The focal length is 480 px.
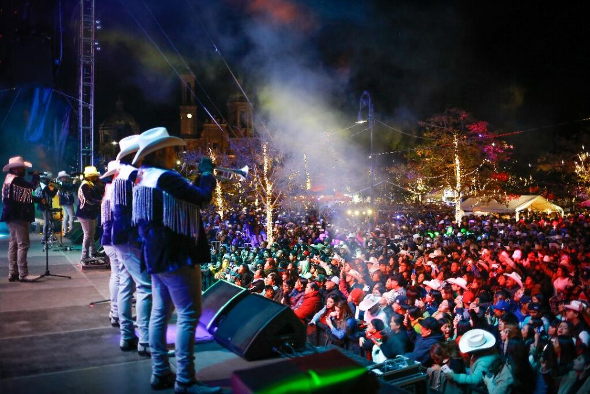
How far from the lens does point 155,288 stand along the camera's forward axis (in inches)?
106

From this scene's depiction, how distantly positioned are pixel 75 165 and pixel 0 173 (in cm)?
233

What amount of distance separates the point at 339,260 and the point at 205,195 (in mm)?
6954

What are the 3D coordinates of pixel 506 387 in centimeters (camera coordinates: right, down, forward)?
(169, 152, 384)

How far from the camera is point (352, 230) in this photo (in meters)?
17.4

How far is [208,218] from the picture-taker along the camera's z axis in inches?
855

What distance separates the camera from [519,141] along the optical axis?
102ft

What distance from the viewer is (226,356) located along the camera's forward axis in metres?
3.05

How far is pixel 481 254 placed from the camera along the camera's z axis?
988 centimetres

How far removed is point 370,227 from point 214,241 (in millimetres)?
5849

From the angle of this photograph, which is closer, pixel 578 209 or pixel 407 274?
pixel 407 274

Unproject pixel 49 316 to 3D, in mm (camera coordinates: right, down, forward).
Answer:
(-2004, 980, 3932)

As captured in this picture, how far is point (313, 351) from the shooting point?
3125mm

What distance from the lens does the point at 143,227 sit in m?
2.67

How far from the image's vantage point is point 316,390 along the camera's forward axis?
2.26 metres

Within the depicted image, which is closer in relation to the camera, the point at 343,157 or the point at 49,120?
the point at 49,120

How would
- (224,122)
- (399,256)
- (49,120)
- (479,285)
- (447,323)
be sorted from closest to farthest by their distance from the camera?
1. (447,323)
2. (479,285)
3. (399,256)
4. (49,120)
5. (224,122)

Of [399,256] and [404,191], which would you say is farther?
[404,191]

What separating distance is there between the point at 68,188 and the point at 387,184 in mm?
25329

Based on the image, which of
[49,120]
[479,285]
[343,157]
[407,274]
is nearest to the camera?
[479,285]

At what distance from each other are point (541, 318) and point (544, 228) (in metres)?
12.1

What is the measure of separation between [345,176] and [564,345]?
24.0 metres

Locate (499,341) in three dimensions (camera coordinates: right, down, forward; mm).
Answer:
(2003, 1409, 4703)
